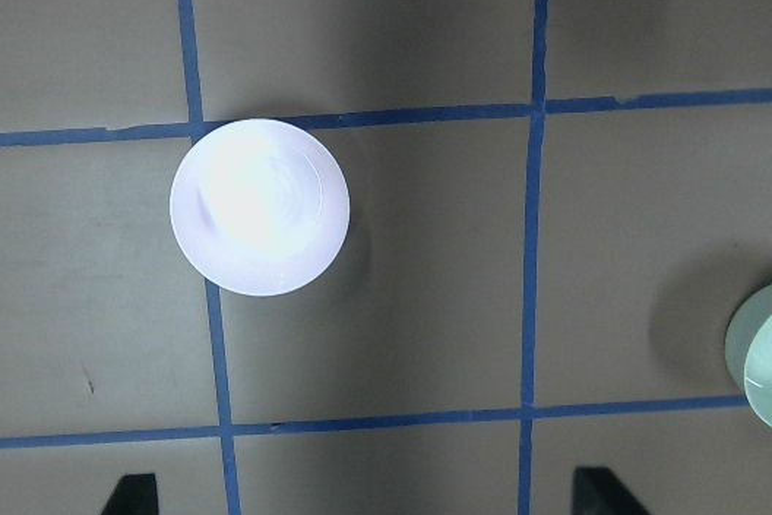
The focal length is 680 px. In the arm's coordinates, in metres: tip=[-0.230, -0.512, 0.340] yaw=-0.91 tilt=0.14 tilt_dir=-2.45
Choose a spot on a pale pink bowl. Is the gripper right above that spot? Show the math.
Pale pink bowl: pixel (260, 207)
Going straight down, the gripper lands at: (325, 208)
Gap right in the image ~ -0.047 m
Gap up in the image ~ -0.002 m
Image right, in the arm's axes = (cos(yaw), sin(yaw)) = (cos(-0.91), sin(-0.91)) = (0.614, -0.790)
Image up, in the arm's axes = (-sin(yaw), cos(yaw)) = (0.790, 0.614)
Move = gap right * image right + gap up * image up = -0.047 * (0.614, -0.790) + (-0.002) * (0.790, 0.614) = (-0.030, 0.036) m
Goal = tip + move = (-0.230, -0.512) + (-0.030, 0.036) = (-0.260, -0.476) m
Length of the move = sqrt((-0.030)**2 + 0.036**2) = 0.047 m
Lined up (within 0.02 m)? 0.047 >= 0.02, so no
